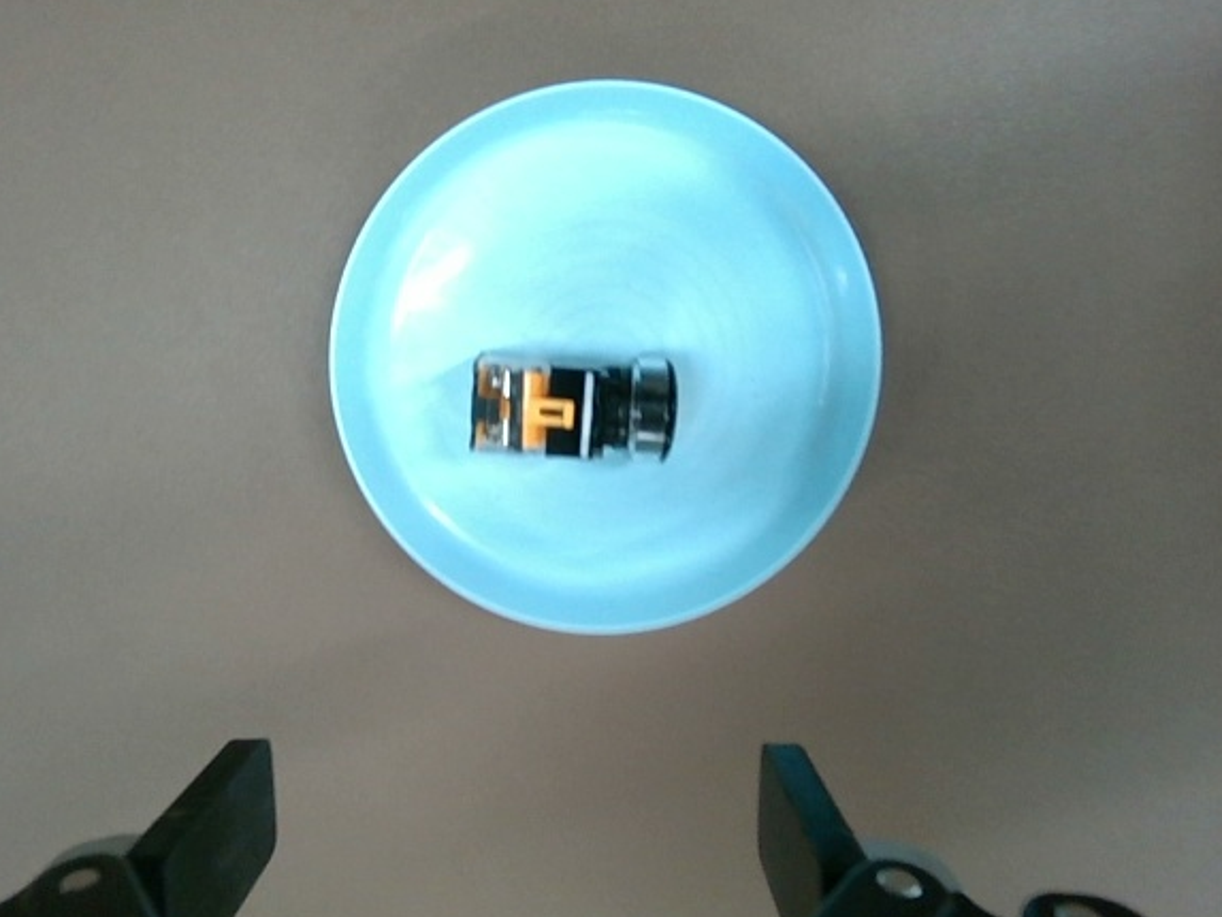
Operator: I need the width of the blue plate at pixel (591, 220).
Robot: 18.4 cm
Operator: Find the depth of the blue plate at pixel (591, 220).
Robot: 27.9 cm
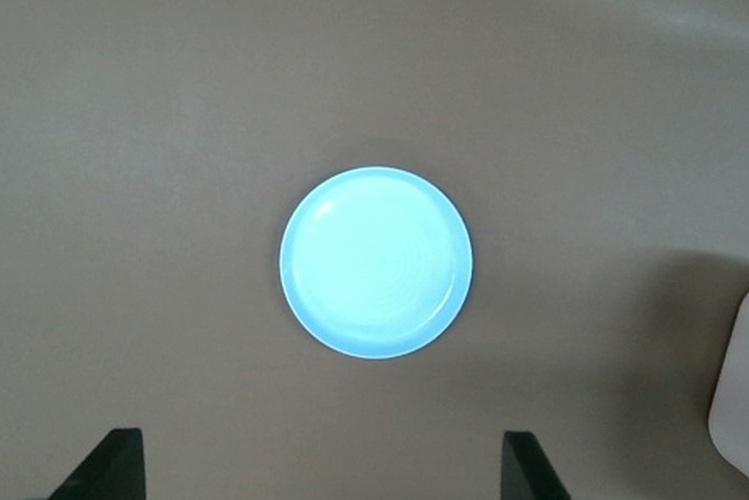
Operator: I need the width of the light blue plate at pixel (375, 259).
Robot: 18.6 cm
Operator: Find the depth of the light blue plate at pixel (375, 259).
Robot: 60.2 cm
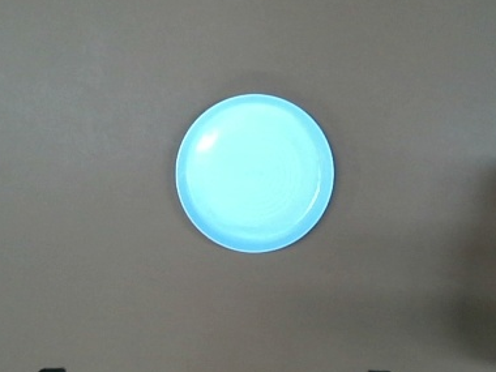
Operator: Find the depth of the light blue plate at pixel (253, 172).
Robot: 60.8 cm
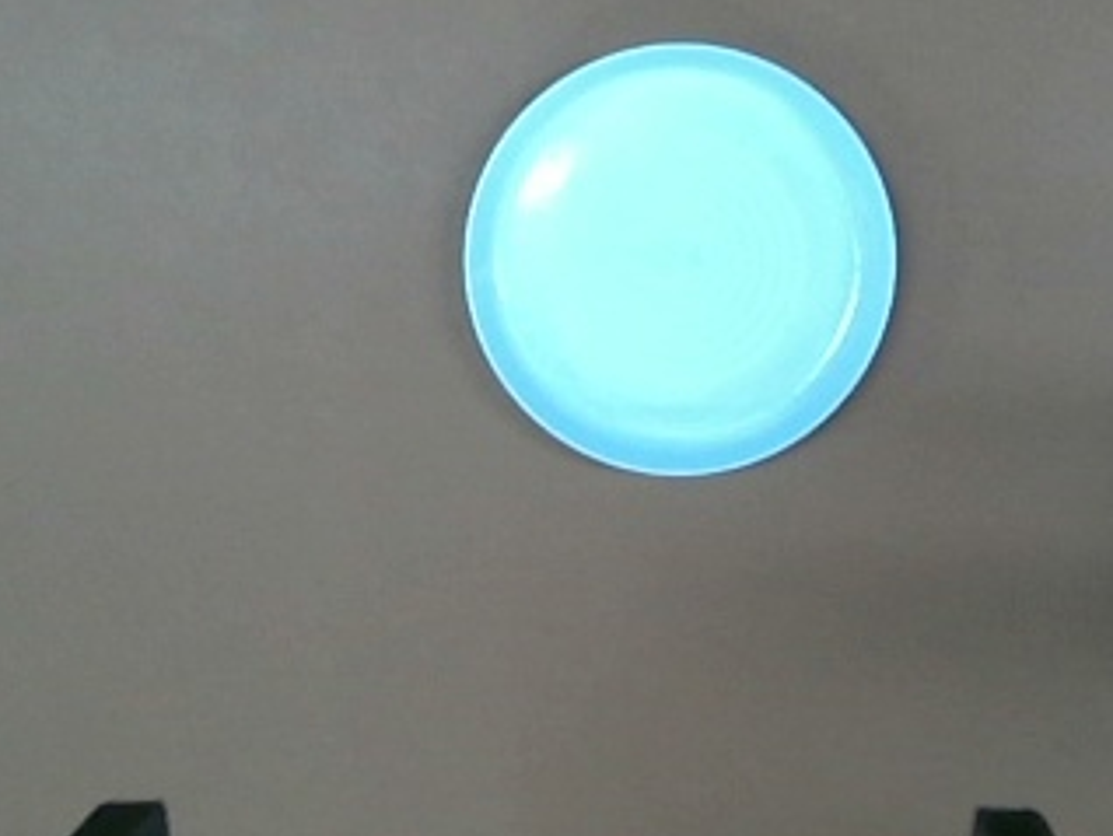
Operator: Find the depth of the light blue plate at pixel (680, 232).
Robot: 59.7 cm
